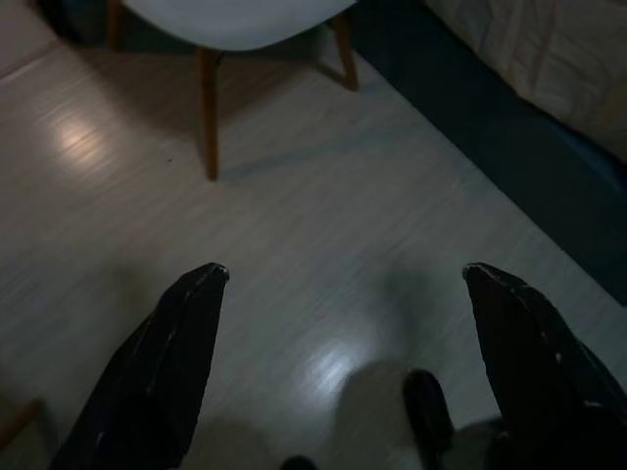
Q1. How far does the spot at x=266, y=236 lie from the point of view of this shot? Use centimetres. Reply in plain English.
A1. Roughly 77.6 cm from the viewpoint.

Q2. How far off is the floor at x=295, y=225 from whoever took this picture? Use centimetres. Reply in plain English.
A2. 78.9 cm or so.

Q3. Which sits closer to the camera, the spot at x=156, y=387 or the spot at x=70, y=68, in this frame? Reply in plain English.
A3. The spot at x=156, y=387 is closer.

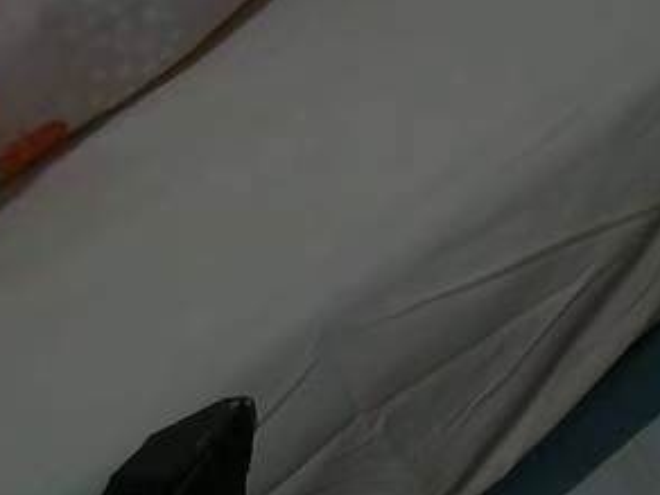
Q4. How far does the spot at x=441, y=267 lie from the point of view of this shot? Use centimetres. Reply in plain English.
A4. Roughly 39.9 cm from the viewpoint.

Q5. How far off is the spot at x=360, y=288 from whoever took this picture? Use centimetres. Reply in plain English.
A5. 39.3 cm or so.

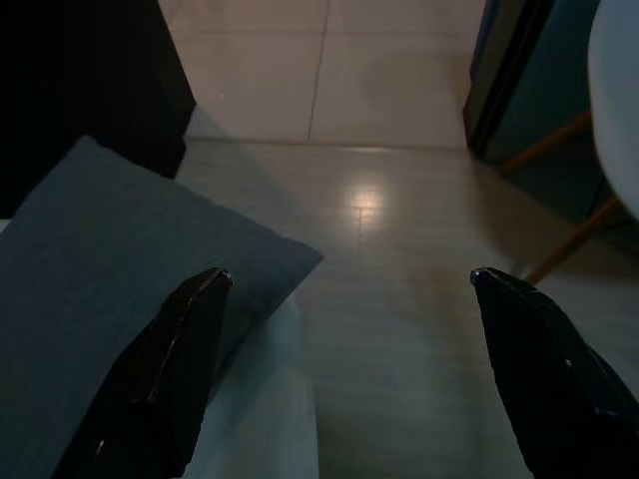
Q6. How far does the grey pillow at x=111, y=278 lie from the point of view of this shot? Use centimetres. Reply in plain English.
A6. Roughly 31.6 cm from the viewpoint.

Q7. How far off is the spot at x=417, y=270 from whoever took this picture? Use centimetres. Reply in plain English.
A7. 90.8 cm or so.

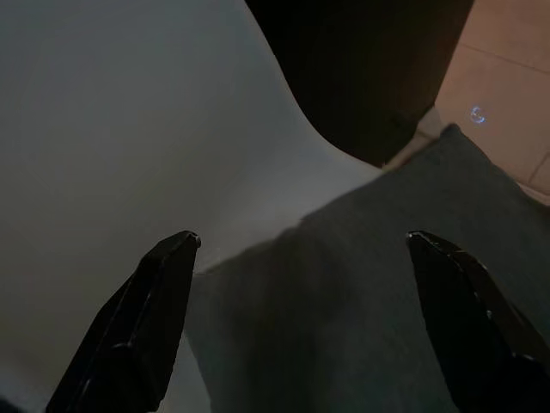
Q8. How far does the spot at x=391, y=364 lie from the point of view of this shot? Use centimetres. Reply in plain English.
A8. Roughly 28.9 cm from the viewpoint.

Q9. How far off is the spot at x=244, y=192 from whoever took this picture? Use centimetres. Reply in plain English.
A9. 40.2 cm or so.

